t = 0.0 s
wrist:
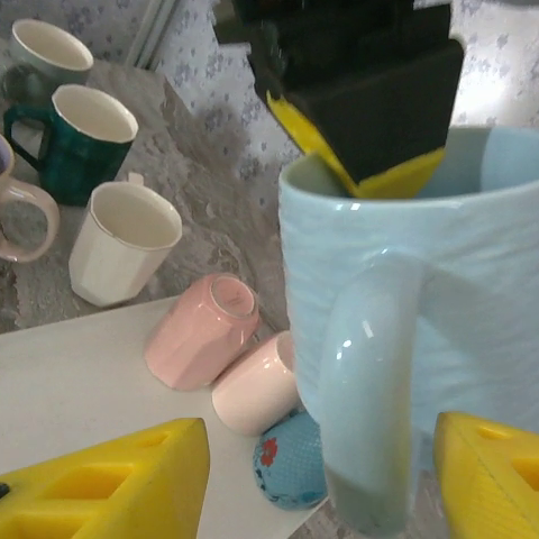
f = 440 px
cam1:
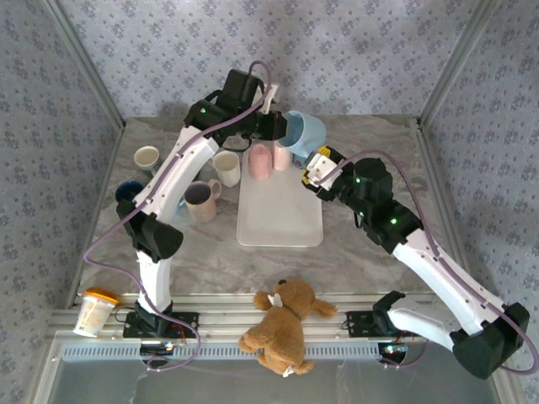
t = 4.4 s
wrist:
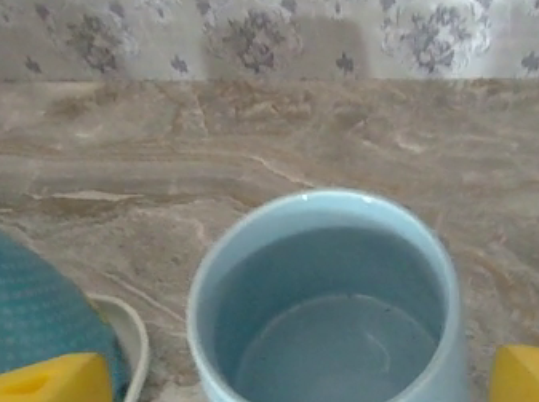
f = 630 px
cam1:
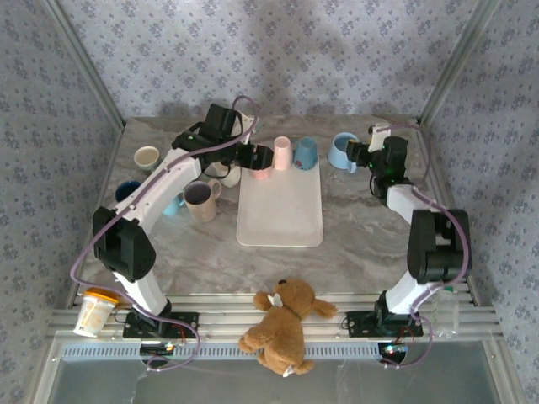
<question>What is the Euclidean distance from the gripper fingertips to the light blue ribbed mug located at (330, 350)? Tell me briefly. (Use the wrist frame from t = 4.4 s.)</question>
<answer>roughly 189 mm</answer>
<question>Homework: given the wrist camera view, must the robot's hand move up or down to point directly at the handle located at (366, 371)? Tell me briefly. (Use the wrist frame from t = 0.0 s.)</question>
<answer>Up in the wrist-cam view.</answer>
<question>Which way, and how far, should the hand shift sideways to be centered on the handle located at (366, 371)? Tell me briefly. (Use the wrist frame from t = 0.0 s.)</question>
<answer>About 8 mm right, I think.</answer>
